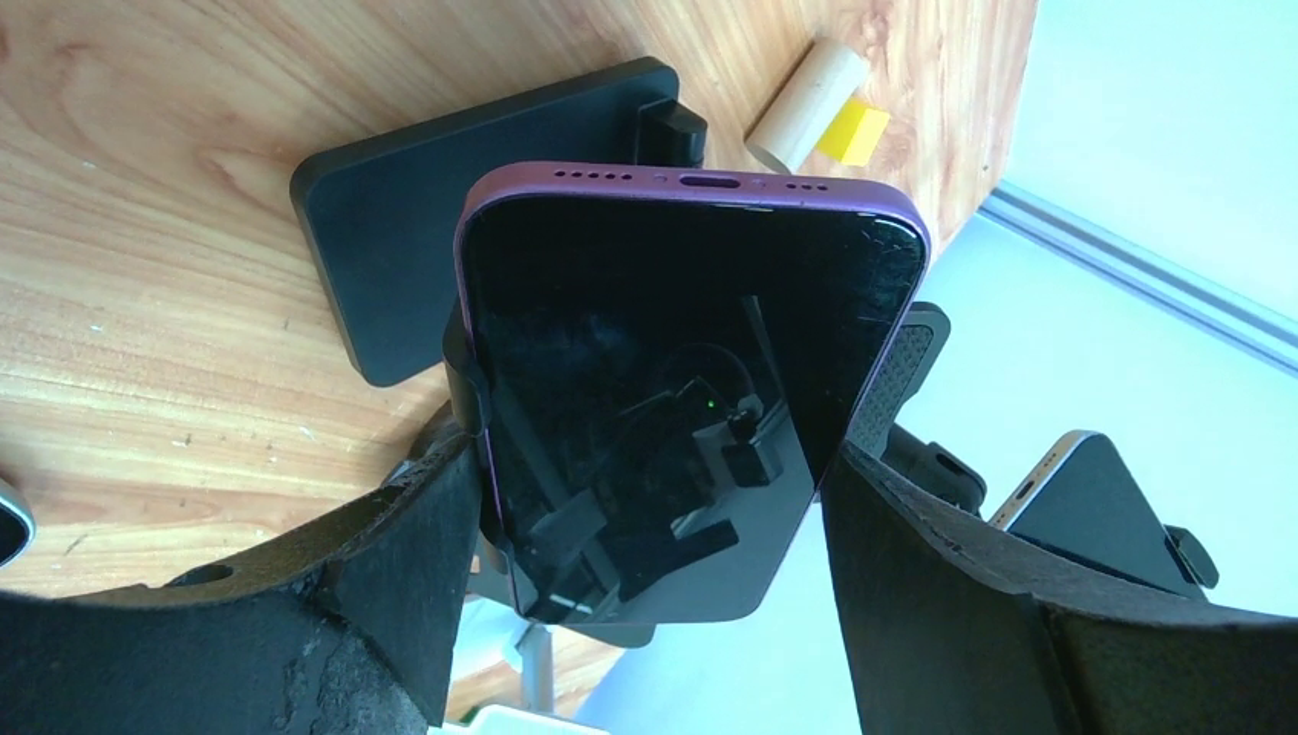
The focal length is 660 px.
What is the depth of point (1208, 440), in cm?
56.3
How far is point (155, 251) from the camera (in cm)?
14.0
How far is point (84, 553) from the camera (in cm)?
16.9
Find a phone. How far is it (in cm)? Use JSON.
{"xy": [688, 297], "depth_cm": 10.5}
